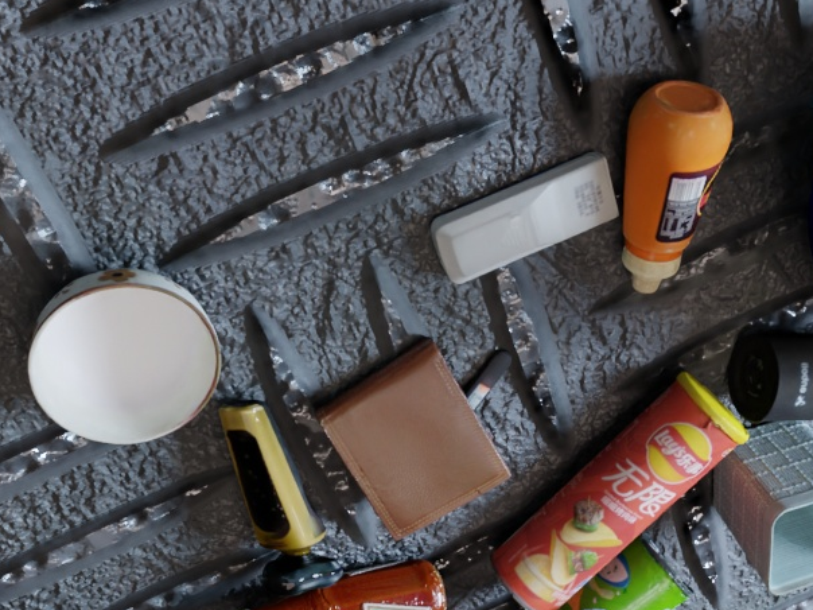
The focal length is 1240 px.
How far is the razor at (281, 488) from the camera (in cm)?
87.1
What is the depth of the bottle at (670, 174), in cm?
82.8
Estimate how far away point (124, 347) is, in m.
0.73
